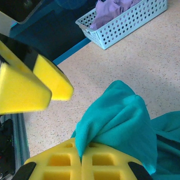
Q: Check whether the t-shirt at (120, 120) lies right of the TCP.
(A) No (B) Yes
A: (B) Yes
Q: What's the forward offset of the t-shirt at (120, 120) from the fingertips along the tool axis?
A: 5 millimetres
